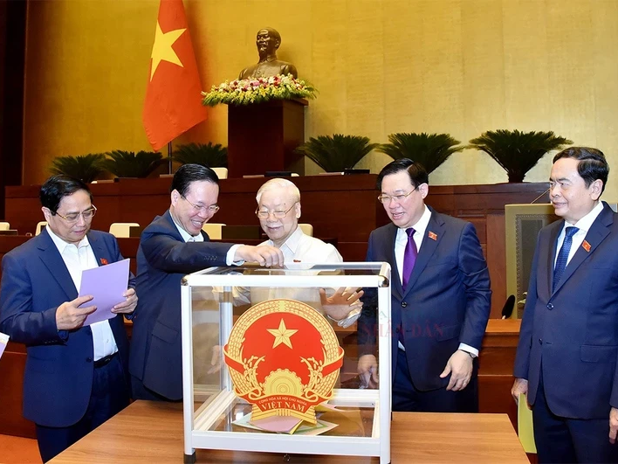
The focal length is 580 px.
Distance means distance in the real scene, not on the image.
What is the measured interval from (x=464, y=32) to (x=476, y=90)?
650 mm

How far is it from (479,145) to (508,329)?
303 centimetres

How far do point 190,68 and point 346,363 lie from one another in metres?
6.09

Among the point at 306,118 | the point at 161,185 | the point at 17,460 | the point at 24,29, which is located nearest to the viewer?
the point at 17,460

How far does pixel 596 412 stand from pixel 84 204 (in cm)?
171

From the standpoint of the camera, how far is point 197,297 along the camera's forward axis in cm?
112

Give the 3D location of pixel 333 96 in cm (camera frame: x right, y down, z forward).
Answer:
(29, -159, 678)

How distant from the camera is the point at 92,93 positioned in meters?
7.95

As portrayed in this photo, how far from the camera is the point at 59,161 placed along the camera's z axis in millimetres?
6809

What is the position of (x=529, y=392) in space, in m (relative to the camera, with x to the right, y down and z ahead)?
(0.70, 0.51, 1.83)

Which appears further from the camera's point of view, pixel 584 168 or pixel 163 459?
pixel 584 168

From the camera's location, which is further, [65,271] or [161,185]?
[161,185]

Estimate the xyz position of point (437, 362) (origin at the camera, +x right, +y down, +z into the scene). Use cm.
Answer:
(41, 42, 185)

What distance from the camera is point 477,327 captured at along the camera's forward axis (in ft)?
5.88

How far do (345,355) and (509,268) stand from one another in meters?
2.22

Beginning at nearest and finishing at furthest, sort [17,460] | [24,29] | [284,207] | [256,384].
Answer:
[256,384] → [284,207] → [17,460] → [24,29]

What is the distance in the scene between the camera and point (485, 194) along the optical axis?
4854mm

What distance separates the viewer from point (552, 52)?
5.99m

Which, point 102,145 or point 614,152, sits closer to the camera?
point 614,152

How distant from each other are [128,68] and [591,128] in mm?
5733

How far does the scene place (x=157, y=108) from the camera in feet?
21.3

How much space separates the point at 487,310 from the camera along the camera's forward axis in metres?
1.84

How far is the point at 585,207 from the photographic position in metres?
1.78
